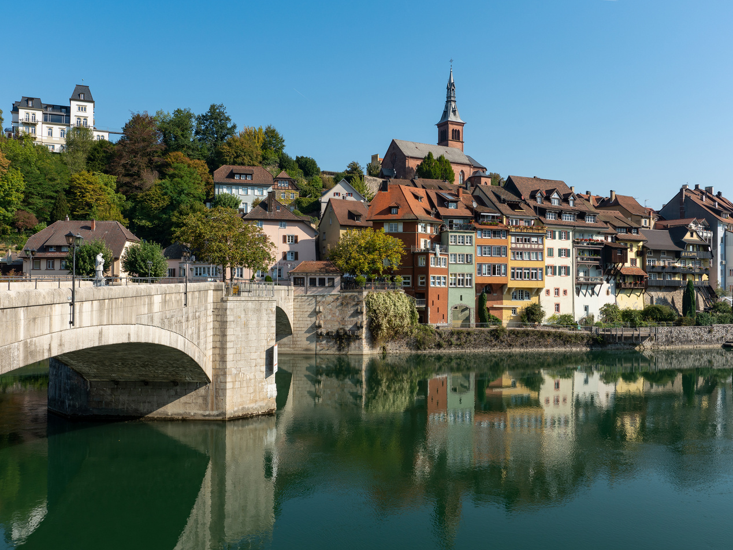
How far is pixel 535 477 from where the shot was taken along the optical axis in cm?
2408

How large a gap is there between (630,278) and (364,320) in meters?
37.9

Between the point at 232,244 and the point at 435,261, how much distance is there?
1941 centimetres

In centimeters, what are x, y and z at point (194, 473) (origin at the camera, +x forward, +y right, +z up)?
(2418, -675, -778)

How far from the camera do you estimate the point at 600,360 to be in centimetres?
5721

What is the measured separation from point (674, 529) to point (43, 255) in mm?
54016

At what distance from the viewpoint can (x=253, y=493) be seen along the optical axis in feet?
73.9

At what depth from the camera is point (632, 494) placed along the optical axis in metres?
22.5

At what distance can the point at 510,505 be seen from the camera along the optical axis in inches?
837

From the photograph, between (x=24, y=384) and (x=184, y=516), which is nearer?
(x=184, y=516)

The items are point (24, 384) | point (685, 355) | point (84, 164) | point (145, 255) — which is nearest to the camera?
point (24, 384)

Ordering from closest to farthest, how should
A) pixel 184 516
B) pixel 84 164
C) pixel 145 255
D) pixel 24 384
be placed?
pixel 184 516, pixel 24 384, pixel 145 255, pixel 84 164

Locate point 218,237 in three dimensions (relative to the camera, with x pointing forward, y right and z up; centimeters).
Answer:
(5346, -1270, 324)

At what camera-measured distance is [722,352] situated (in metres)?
66.7

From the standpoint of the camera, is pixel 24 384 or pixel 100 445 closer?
pixel 100 445

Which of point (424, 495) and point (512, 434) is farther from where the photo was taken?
point (512, 434)

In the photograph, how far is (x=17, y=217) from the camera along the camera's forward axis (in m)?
61.5

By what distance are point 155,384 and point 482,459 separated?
50.6 feet

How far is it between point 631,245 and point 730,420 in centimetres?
4502

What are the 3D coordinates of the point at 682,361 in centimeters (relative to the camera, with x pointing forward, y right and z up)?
(5964, 3006, -823)

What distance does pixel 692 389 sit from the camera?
45352 mm

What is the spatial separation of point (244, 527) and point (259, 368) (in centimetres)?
1134

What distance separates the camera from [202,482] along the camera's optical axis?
77.5 feet
